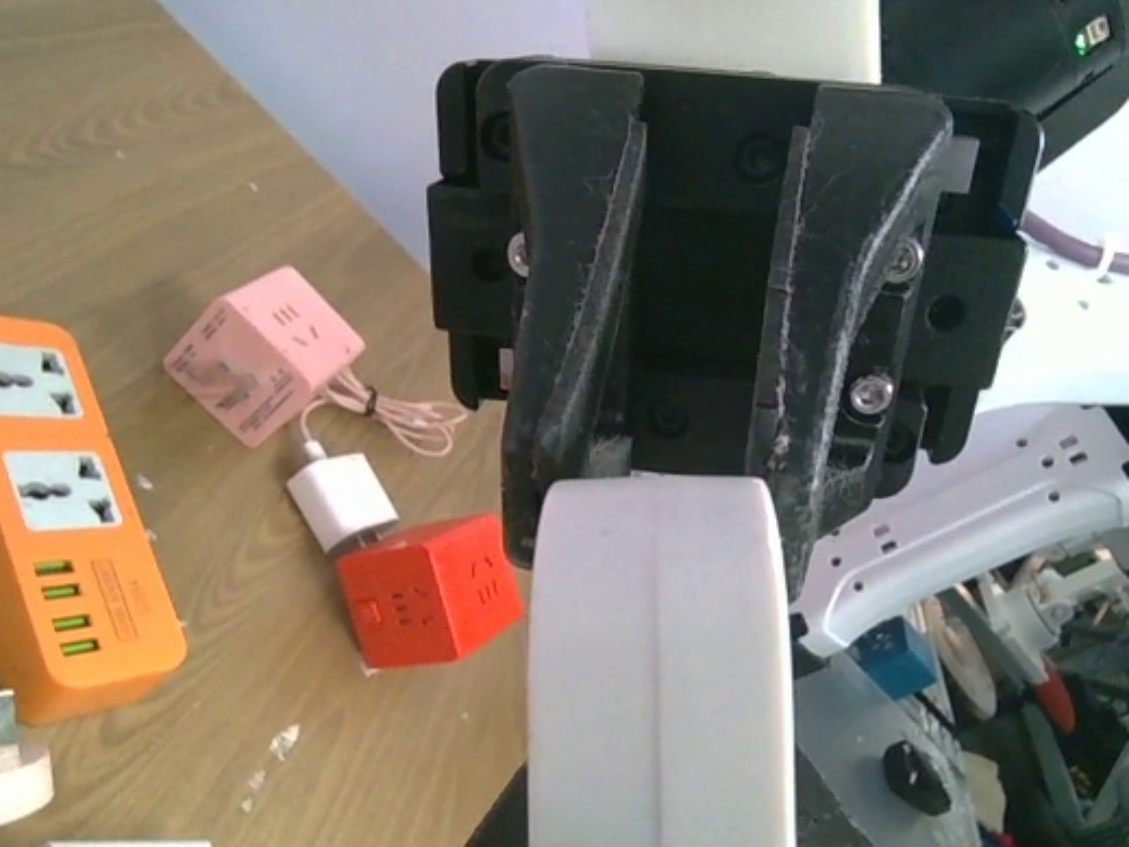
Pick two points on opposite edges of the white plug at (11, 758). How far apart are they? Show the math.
Real span ~ 4.0 cm
Opposite edges: (11, 691), (11, 821)
Span in pixels = 821 - 691 = 130 px
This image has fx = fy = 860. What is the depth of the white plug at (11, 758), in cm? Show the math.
Distance = focal length * real span / span in pixels = 860 * 4.0 / 130 = 26.5 cm
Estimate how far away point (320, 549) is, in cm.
44.2
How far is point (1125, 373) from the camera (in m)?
0.34
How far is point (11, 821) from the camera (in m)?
0.28
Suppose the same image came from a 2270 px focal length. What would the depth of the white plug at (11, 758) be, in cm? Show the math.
Distance = focal length * real span / span in pixels = 2270 * 4.0 / 130 = 69.8 cm
